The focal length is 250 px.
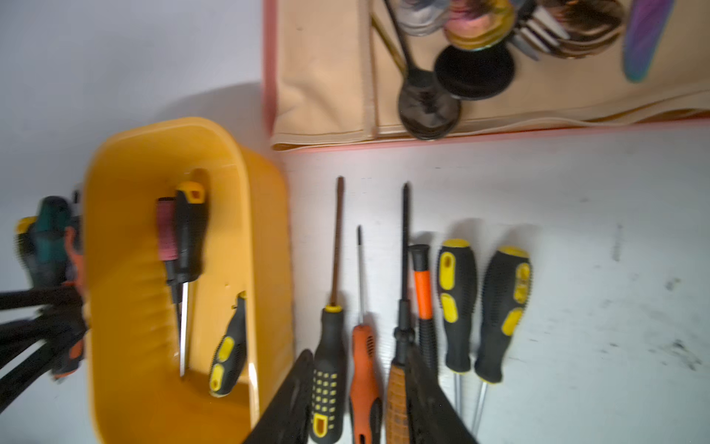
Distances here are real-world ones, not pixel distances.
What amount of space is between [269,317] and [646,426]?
0.25 m

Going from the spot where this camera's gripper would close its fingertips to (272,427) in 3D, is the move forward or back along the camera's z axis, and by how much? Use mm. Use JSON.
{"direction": "back", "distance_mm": 34}

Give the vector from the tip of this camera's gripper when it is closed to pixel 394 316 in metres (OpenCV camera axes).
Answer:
(0.030, 0.020, 0.100)

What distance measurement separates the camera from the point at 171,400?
0.775 feet

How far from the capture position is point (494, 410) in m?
0.18

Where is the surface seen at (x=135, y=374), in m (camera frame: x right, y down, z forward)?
(-0.198, 0.130, 0.223)

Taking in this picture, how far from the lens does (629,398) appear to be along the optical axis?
0.506 ft

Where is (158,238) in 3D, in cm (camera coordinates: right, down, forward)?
(-19.3, 1.7, 24.3)

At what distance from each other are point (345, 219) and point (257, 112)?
126 mm

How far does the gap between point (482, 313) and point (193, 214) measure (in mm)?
251

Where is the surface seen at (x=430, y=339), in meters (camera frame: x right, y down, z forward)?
(0.053, 0.078, 0.175)

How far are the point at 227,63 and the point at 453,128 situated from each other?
0.22m

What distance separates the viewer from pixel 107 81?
289 mm

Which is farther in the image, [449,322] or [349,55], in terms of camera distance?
[349,55]

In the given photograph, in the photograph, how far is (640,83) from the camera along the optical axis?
0.477 ft

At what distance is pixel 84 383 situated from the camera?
303mm

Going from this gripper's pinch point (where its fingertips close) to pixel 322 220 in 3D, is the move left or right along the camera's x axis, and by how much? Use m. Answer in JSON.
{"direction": "left", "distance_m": 0.028}

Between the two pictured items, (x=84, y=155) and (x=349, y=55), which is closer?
(x=349, y=55)

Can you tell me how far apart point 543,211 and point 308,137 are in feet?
0.57

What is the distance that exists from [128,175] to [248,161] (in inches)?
5.44

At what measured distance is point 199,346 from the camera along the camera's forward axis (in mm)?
247

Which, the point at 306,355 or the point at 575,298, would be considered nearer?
the point at 306,355

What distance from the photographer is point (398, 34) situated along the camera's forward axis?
0.18m

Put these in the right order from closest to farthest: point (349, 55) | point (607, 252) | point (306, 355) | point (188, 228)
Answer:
point (306, 355) → point (607, 252) → point (349, 55) → point (188, 228)

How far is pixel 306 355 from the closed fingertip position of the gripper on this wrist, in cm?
2.0

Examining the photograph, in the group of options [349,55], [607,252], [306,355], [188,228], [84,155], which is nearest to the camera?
[306,355]

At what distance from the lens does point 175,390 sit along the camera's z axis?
0.24 metres
